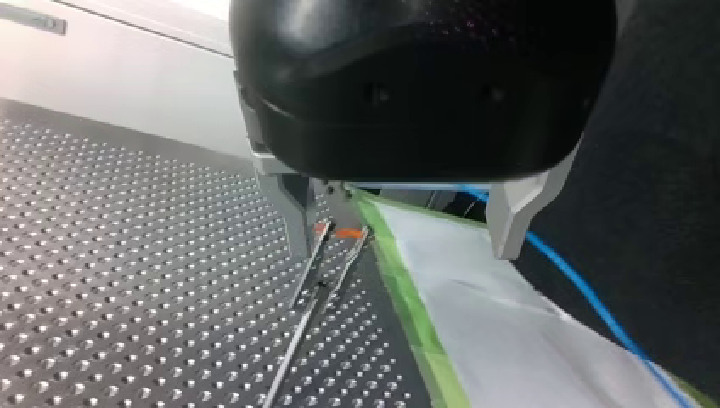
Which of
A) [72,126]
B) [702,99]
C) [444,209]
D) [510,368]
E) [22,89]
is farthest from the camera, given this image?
[444,209]

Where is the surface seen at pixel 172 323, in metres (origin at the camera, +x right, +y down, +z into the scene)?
(-0.153, 0.082, 0.408)

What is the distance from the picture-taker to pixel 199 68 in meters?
1.103

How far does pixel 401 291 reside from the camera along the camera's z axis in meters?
0.592

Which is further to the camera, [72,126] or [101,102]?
[101,102]

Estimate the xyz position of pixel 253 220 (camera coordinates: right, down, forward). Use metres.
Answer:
(-0.131, 0.000, 0.603)

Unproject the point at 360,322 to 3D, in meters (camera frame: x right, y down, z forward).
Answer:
(-0.005, 0.100, 0.508)

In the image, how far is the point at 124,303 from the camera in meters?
0.408

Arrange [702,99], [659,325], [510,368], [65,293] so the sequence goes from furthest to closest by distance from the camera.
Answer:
[659,325] > [702,99] > [510,368] > [65,293]

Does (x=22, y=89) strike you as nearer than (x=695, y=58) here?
No

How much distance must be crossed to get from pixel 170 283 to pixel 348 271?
0.213 meters

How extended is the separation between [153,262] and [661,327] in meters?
0.653

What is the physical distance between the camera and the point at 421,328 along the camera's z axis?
542 millimetres

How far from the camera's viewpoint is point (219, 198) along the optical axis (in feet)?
2.026

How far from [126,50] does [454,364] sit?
0.918 metres

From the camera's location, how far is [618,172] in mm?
747

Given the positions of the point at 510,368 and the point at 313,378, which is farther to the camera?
the point at 510,368

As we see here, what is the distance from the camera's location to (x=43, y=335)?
0.353 m

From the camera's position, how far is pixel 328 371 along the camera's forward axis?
0.431m

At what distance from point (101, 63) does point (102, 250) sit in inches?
29.32

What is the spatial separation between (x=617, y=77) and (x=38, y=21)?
1.029m

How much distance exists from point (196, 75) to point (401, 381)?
885 millimetres

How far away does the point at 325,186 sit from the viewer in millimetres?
765
